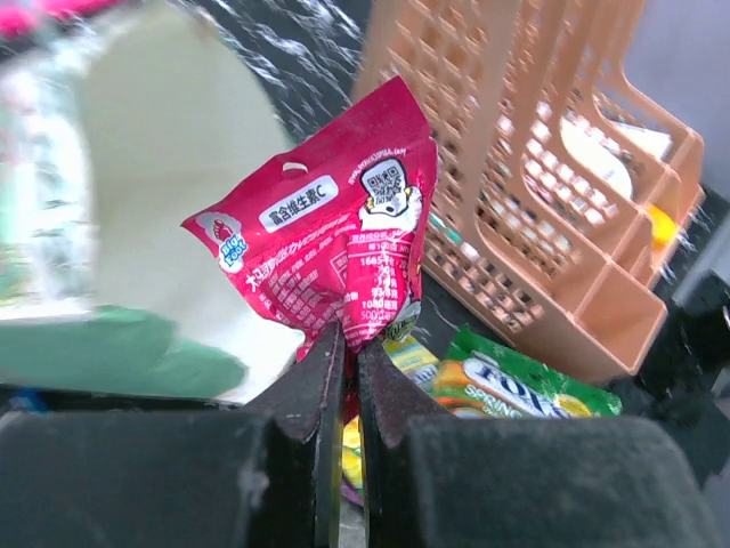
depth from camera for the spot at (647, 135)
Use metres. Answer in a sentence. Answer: From the viewpoint of this photo, the spot at (647, 135) is 0.502 m away.
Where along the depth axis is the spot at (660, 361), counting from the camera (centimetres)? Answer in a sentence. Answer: The depth of the spot at (660, 361) is 46.5 cm.
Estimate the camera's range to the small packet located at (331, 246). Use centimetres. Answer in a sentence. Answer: Seen from the camera, the small packet located at (331, 246) lies at a depth of 13.6 cm.
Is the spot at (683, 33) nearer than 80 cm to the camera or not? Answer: yes
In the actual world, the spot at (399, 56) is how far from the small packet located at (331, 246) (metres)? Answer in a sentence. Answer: The segment joining the spot at (399, 56) and the small packet located at (331, 246) has a length of 0.236 m.
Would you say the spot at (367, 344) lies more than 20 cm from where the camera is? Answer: no
